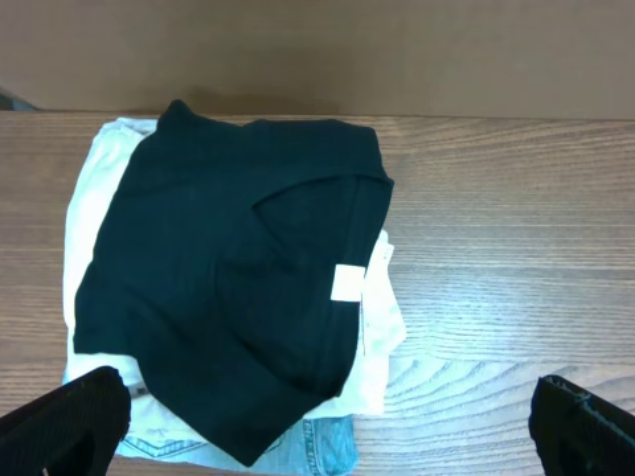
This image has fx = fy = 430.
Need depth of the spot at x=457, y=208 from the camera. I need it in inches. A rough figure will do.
17in
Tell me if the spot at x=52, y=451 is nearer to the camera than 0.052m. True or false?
False
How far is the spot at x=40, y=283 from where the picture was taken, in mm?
440mm
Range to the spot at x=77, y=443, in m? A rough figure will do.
0.08m
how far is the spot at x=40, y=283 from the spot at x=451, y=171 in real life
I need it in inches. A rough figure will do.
17in
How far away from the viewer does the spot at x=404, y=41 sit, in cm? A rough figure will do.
33cm
